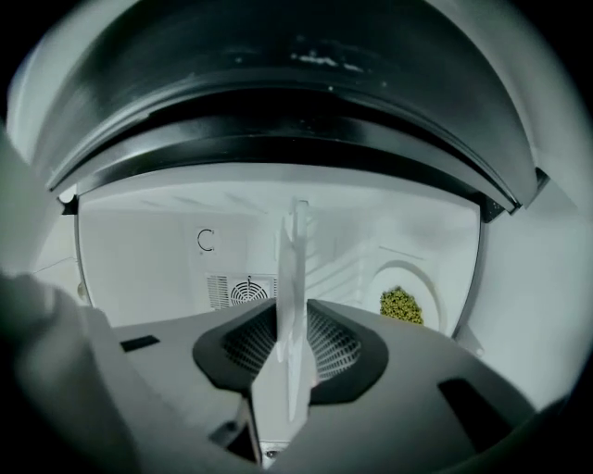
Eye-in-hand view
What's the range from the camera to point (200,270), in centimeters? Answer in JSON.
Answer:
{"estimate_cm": 27.2}
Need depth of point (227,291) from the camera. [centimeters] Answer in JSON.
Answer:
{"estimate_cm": 27.7}
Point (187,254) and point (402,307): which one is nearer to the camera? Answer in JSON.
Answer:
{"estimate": "point (402,307)"}
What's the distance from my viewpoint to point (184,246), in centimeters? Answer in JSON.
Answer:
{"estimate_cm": 25.1}
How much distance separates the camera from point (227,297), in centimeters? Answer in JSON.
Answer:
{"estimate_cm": 27.8}
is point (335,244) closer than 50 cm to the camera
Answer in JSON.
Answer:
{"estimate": true}
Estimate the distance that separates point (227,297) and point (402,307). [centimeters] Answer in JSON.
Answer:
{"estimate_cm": 32.8}
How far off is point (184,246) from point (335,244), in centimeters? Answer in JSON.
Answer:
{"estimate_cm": 31.9}
